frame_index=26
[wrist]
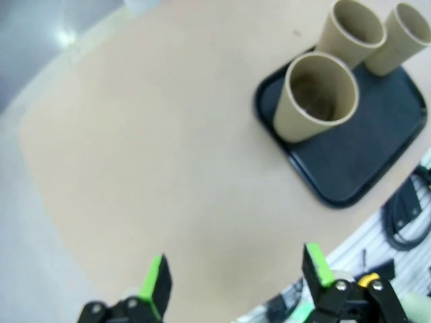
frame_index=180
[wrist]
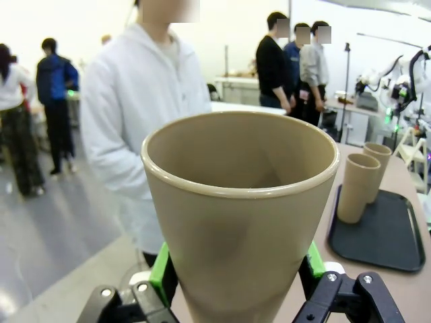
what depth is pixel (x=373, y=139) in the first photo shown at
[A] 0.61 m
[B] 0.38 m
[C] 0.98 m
B
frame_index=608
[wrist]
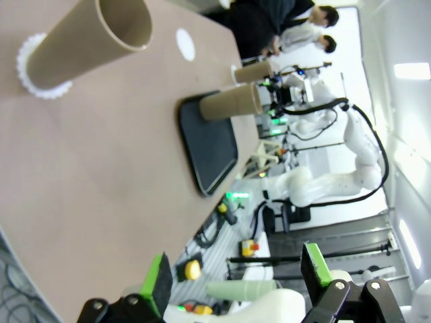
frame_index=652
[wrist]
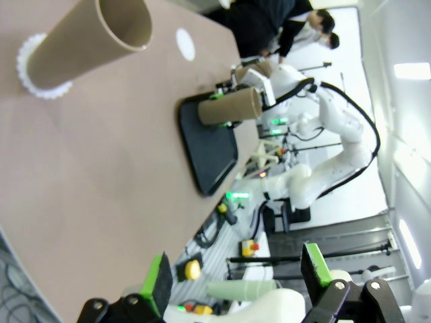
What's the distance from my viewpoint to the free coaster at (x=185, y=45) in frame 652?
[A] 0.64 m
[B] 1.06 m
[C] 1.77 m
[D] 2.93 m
A
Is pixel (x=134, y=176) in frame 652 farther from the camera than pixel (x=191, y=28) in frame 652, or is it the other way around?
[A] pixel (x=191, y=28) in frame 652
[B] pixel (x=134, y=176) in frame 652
A
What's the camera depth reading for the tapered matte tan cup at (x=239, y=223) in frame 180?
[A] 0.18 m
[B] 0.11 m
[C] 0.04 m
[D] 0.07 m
D
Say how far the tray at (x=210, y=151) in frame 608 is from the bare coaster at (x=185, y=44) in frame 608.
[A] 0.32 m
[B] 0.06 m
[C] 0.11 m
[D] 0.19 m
A
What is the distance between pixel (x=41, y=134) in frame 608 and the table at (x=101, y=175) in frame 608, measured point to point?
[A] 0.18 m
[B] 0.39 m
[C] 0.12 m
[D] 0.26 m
C
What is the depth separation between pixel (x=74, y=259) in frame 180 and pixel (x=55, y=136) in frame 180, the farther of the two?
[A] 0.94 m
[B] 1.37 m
A
